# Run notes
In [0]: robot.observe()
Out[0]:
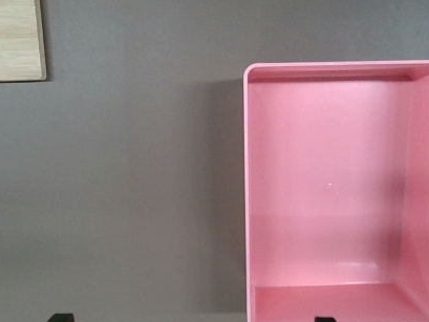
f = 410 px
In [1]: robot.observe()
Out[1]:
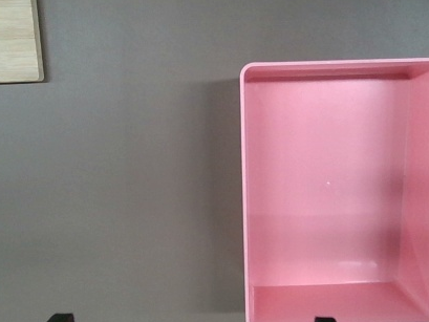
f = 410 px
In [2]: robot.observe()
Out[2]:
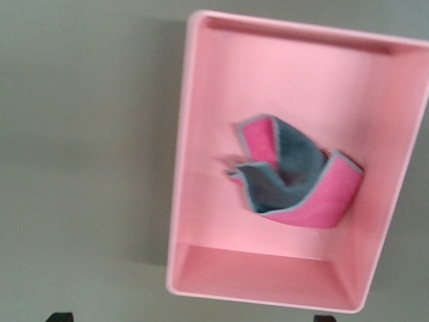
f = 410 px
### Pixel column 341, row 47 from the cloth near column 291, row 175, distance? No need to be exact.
~0.17 m

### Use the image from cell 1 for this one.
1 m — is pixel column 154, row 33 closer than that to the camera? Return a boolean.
true

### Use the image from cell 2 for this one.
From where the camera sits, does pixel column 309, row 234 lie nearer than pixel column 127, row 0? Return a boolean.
false

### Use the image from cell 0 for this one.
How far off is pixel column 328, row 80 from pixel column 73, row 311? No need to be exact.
~0.50 m

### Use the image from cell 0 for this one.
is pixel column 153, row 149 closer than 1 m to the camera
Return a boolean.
true

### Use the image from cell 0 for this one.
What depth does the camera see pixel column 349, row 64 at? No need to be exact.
~0.46 m

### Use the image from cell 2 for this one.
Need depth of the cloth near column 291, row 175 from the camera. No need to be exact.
~0.52 m

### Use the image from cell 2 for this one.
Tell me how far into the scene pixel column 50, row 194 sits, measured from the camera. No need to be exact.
~0.56 m

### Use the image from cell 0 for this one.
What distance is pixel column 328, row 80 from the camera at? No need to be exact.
~0.54 m

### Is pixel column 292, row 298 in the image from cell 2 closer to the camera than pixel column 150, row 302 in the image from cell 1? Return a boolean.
true

